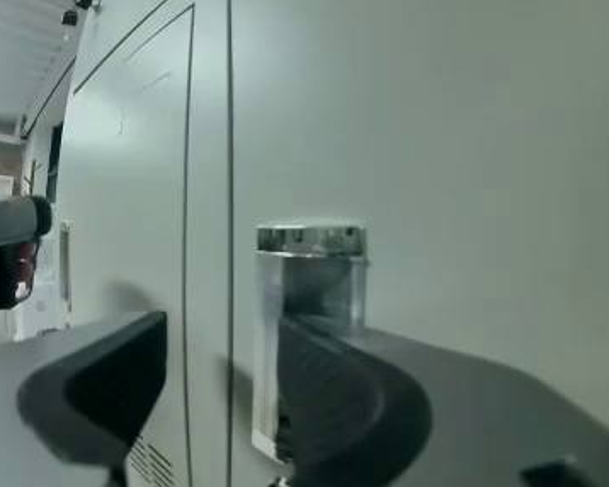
> Which is the far one, the spot at pixel [102, 373] or the handle at [269, 320]?
the handle at [269, 320]
> Depth reading at the spot at pixel [38, 46]?
about 40.8 inches
> Estimate the distance between the camera and the spot at pixel [341, 109].
about 3.4 inches
> Estimate the camera's range to the spot at pixel [242, 343].
about 4.4 inches
